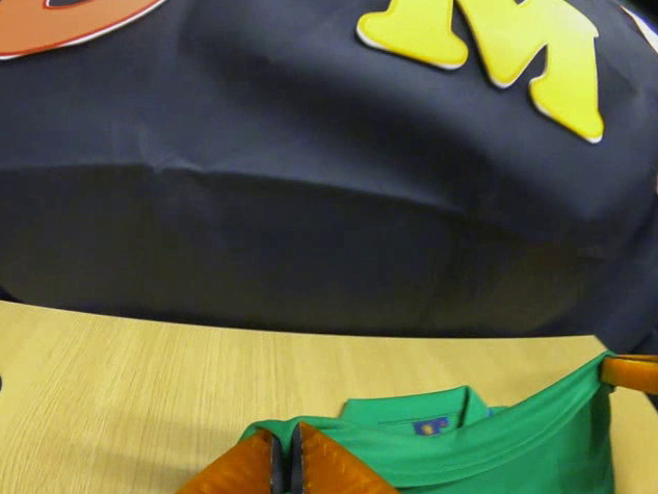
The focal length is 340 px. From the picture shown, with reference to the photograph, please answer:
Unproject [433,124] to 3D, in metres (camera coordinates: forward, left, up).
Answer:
(0.271, -0.095, 0.127)

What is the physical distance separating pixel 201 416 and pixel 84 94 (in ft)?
1.044

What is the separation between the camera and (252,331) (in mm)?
324

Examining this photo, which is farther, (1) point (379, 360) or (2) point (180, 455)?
(1) point (379, 360)

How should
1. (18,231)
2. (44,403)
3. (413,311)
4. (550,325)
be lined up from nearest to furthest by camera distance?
1. (44,403)
2. (18,231)
3. (413,311)
4. (550,325)

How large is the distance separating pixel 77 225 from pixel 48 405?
7.15 inches

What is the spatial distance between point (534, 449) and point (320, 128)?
38.1cm

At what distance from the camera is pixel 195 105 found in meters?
0.227

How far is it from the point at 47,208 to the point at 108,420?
21.9cm

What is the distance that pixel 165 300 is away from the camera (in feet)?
0.971

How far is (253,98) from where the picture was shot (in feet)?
0.772

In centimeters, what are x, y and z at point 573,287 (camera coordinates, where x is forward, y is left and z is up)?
(41.2, -38.3, -5.1)

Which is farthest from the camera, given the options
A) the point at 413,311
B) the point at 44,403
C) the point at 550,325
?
the point at 550,325

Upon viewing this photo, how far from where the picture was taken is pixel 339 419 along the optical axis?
0.737 ft

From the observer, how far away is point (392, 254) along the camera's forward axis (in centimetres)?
32.1

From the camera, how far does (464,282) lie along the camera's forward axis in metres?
0.359

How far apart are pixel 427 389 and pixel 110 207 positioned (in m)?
0.357

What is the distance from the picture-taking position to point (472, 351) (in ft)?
1.224

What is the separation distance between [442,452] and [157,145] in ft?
1.187

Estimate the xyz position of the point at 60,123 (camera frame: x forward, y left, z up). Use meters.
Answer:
(0.195, 0.217, 0.134)

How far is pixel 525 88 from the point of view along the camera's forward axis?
0.271m

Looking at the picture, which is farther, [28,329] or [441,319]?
[441,319]

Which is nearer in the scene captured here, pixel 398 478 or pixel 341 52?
pixel 398 478
